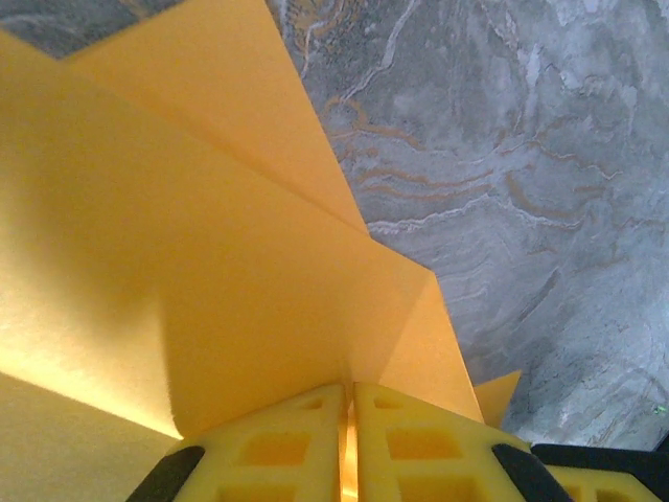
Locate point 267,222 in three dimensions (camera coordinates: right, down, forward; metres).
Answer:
(-0.012, -0.005, 0.068)

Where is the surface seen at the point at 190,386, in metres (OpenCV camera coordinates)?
(-0.025, 0.022, 0.067)

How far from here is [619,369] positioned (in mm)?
205

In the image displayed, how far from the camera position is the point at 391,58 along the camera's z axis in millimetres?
78

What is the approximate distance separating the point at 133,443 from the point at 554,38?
13.0cm

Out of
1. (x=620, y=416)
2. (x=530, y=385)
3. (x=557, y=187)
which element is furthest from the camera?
(x=620, y=416)

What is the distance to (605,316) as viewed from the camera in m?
0.176

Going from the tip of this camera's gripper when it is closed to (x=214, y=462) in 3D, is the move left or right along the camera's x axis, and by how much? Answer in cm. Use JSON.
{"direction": "left", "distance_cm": 2.0}

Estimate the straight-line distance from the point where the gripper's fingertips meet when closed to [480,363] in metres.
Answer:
0.052

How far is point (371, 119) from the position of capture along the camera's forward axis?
79 mm

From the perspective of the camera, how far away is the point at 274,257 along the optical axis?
0.231ft

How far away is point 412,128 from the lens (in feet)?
0.280

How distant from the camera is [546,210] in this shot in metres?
0.125

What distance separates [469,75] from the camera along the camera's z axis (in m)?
0.091

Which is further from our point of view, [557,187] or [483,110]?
[557,187]

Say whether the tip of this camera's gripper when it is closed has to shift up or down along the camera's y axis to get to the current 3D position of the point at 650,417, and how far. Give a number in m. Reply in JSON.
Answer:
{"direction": "down", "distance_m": 0.075}

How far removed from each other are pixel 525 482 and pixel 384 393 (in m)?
0.032

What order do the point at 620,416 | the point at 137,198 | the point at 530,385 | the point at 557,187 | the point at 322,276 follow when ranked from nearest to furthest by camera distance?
the point at 137,198, the point at 322,276, the point at 557,187, the point at 530,385, the point at 620,416

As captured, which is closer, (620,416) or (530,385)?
(530,385)

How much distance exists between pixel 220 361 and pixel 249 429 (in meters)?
0.013

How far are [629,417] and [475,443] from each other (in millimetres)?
241

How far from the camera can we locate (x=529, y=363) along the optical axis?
0.144m

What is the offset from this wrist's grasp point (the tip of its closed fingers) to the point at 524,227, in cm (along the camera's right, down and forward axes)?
(5.3, -4.2, 2.7)

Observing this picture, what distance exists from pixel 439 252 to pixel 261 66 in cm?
6.0

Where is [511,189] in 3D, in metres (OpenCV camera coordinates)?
(0.047, -0.017, 0.111)

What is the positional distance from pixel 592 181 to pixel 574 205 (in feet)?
0.039
